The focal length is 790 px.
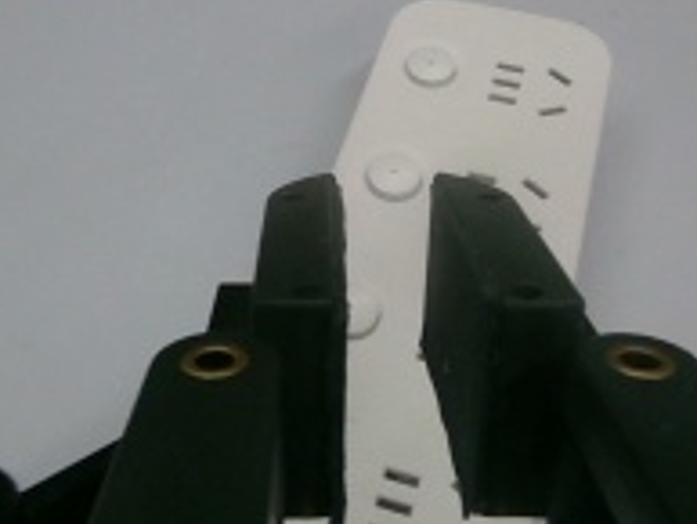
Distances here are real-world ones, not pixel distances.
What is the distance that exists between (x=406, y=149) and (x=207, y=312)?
0.07m

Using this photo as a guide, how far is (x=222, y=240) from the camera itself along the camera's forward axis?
23.8cm

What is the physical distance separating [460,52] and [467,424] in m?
0.17

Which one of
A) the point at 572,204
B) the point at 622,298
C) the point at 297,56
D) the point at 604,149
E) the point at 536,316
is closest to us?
the point at 536,316

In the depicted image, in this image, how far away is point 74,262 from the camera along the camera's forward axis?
234mm

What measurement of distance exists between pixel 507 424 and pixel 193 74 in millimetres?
221

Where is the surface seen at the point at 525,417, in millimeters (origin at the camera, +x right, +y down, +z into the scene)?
(19, 16, 83)

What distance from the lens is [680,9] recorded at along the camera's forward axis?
29.3cm

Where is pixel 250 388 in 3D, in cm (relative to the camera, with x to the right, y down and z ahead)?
(-0.9, 1.2, 7.4)

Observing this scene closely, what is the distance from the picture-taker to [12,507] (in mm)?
63

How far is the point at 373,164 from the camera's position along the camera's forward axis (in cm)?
21.4

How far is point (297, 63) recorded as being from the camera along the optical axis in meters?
0.28

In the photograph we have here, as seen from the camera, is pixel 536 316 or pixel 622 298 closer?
pixel 536 316

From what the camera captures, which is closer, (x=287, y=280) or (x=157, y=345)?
(x=287, y=280)

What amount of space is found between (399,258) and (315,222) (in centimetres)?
10.2

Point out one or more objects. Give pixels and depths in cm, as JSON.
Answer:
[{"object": "strip", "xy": [503, 99], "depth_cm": 22.7}]

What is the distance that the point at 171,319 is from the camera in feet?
0.73

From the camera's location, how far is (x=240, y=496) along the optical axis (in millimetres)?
61
